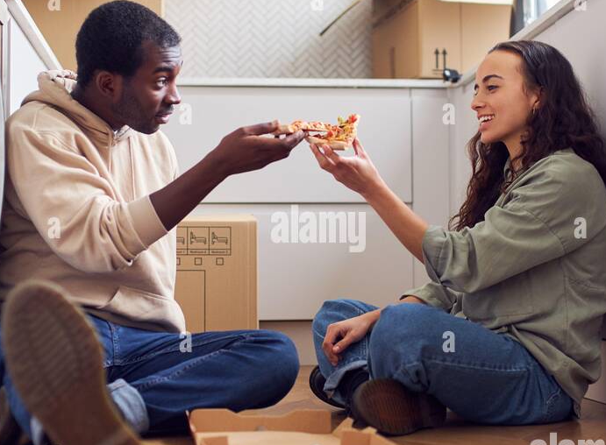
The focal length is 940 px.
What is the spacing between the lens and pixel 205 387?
1.64m

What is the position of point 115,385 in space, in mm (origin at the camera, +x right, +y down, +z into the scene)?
(-304, 265, 1521)

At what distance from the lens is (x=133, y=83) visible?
1718 millimetres

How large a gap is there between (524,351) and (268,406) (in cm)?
48

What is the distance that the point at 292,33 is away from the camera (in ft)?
12.5

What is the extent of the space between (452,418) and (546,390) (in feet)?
0.76

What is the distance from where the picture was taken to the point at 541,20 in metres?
2.20

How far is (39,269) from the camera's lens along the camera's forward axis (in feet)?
5.33

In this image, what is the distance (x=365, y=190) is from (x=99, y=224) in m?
0.54

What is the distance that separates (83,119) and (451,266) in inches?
27.8

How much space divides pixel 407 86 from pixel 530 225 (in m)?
1.50

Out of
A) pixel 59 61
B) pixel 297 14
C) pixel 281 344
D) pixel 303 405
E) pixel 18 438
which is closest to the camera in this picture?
pixel 18 438

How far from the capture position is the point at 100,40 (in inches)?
67.6

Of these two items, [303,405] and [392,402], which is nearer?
[392,402]

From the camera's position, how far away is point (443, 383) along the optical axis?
166 centimetres

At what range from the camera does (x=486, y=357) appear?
1656 millimetres

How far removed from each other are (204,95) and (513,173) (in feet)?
4.55

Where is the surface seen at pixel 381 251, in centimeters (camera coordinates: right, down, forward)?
(26, 10, 305)

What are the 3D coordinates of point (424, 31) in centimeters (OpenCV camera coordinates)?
(40, -62, 312)

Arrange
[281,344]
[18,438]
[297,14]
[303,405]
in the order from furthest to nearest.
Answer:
1. [297,14]
2. [303,405]
3. [281,344]
4. [18,438]

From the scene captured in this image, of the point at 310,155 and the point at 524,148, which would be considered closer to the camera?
the point at 524,148

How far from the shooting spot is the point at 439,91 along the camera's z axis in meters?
3.10

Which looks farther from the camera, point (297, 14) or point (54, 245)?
point (297, 14)
